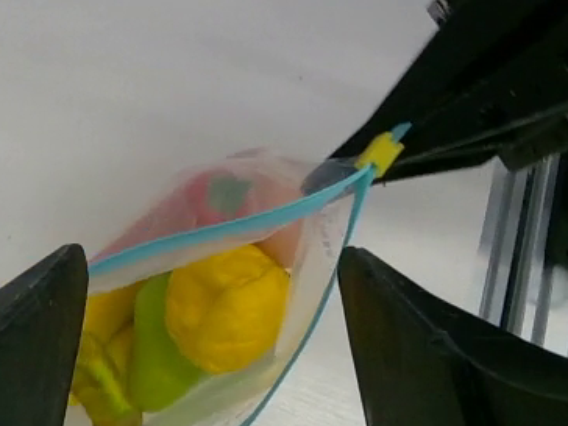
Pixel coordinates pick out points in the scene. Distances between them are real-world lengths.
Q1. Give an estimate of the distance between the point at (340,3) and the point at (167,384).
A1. That's roughly 42.0 cm.

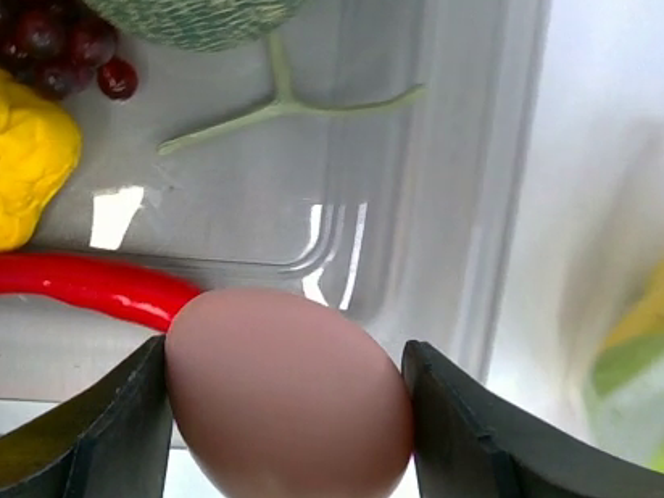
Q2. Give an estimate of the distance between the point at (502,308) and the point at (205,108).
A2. That's roughly 20.2 cm.

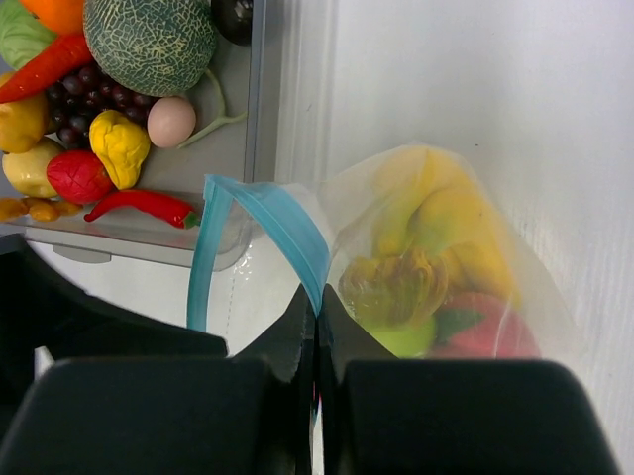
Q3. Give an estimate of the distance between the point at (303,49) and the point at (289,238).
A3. That's roughly 32.3 cm.

